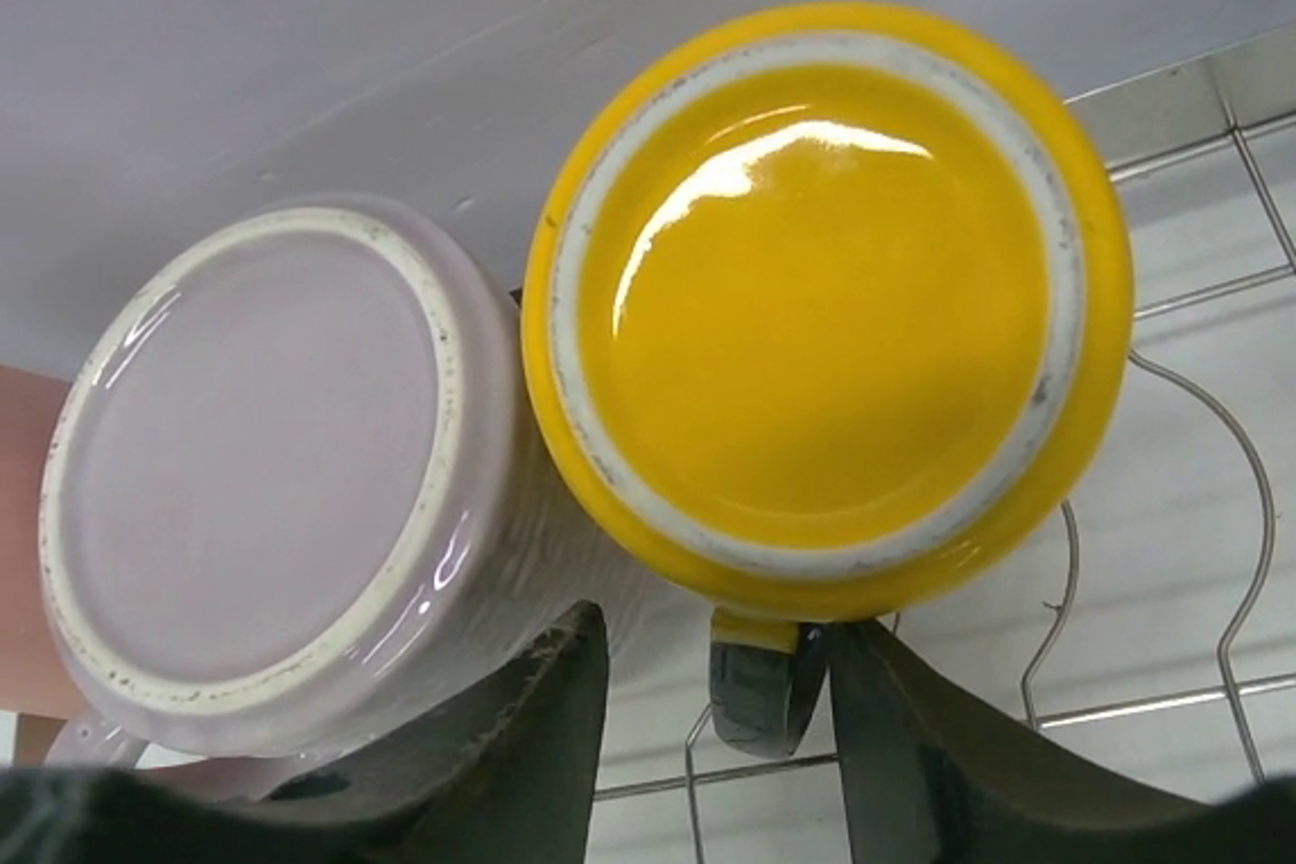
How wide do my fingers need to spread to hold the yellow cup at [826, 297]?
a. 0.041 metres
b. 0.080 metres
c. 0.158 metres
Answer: b
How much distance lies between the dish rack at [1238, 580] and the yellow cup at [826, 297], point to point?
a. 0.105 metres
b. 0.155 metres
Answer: b
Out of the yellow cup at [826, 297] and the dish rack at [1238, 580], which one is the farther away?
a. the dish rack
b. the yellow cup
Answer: a
